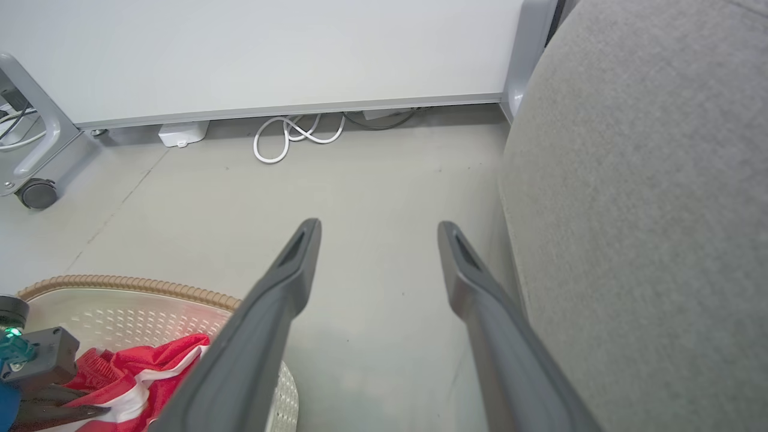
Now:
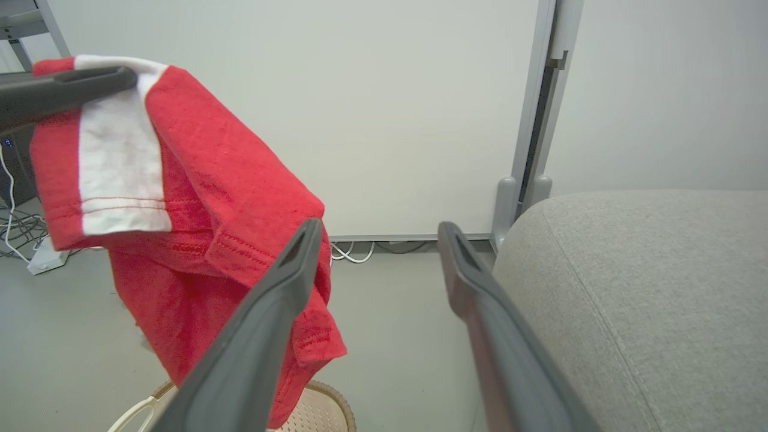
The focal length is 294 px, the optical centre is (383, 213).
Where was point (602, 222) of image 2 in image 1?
out of view
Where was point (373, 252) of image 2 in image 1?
[344, 129]
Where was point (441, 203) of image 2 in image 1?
[435, 44]
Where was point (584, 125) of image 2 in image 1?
out of view
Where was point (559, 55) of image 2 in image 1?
out of view
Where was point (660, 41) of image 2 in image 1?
out of view
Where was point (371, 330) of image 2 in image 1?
[339, 225]
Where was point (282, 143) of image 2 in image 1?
out of view
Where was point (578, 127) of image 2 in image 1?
out of view
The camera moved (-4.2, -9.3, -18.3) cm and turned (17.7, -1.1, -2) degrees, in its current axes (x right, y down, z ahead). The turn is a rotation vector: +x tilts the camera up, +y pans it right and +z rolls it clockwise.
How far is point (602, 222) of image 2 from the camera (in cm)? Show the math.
Match in image 1: out of view, so can't triangulate
Estimated depth ~ 33.2 cm
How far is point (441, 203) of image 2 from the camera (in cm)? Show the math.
Match in image 1: (435, 44)
Lens distortion: small
With the camera's turn undone = (435, 44) rotated by (-17.7, 1.1, 2) degrees = (438, 151)
Parallax in y = 151 - 203 = -52 px
Pixels from centre = 151 - 213 = -62 px
Depth = (focal length * move down - pixels from centre * move ahead) / parallax = (294 * (-9.3) - (-62) * (-18.3)) / (-52) = (-2734.2 - 1134.6) / (-52) = -3868.8 / (-52) = 74.4 cm
